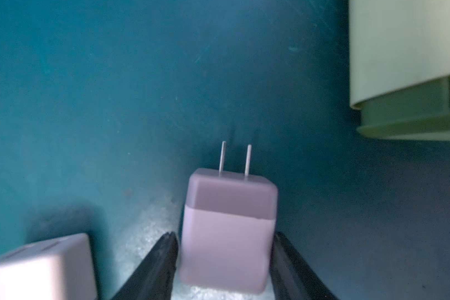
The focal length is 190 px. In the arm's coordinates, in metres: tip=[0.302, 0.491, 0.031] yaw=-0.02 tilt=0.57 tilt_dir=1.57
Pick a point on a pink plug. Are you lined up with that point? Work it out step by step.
Pink plug: at (228, 257)
Going straight down, the gripper lands at: (226, 253)
Offset right in the image: about 0.001 m
Offset up in the image: about 0.005 m, ignoring height (the point only appears below the landing spot because of the viewpoint)
Image right, in the arm's axes = (cos(yaw), sin(yaw)) = (cos(-0.02), sin(-0.02)) = (1.000, -0.020)
Image up, in the arm's axes = (-sin(yaw), cos(yaw)) = (0.020, 1.000)
Move = offset right * image right + offset up * image up = 0.001 * (1.000, -0.020) + 0.005 * (0.020, 1.000) = (0.001, 0.005) m
Goal = tip + move = (0.302, 0.491) + (0.001, 0.005) = (0.303, 0.496) m
Distance to move = sqrt(0.001^2 + 0.005^2) = 0.005 m
Lined up (within 0.02 m)? 0.005 < 0.02, so yes
